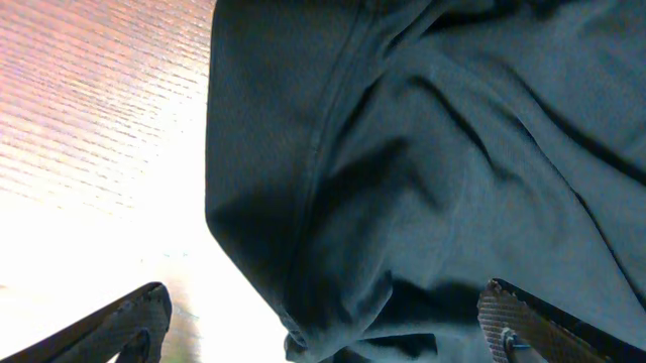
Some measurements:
- You're trying to reach the black garment located at column 427, row 127. Move left or right?
- Right
- How far to go forward till I'm level with the black garment located at column 427, row 127? [mm]
- 122 millimetres
